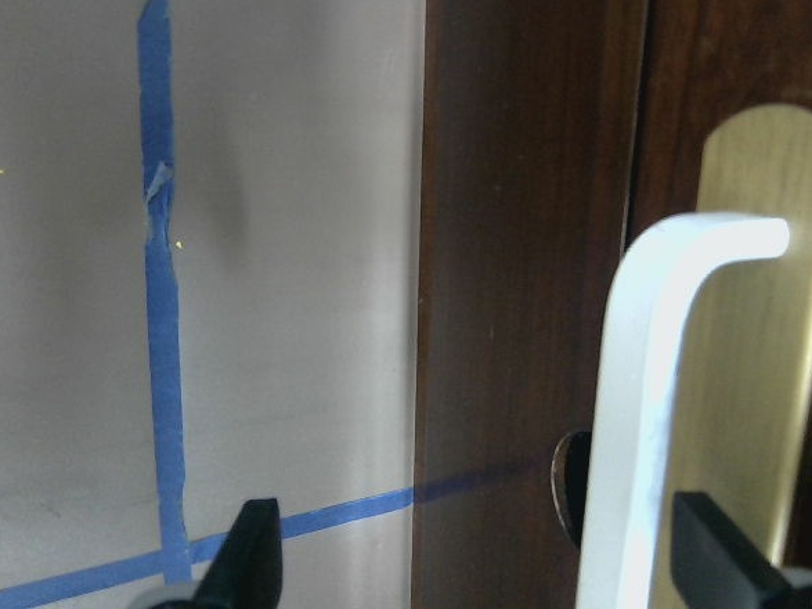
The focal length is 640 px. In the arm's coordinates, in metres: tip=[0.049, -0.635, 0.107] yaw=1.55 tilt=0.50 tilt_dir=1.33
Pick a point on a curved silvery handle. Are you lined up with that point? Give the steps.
Curved silvery handle: at (664, 269)
Where the gripper would land: (318, 368)
Offset right in the picture ≈ 0.013 m
Offset up in the picture ≈ 0.068 m
Picture right, in the arm's axes = (cos(yaw), sin(yaw)) = (cos(1.55), sin(1.55)) = (0.021, 1.000)
Picture up, in the arm's axes = (-sin(yaw), cos(yaw)) = (-1.000, 0.021)
Move = offset right × picture right + offset up × picture up = 0.013 × (0.021, 1.000) + 0.068 × (-1.000, 0.021) = (-0.068, 0.014) m
Target = tip + move = (0.049, -0.635) + (-0.068, 0.014) = (-0.019, -0.621) m
Length of the move = √((-0.068)² + 0.014²) = 0.069 m
Lined up (within 0.02 m)? 0.069 ≥ 0.02, so no
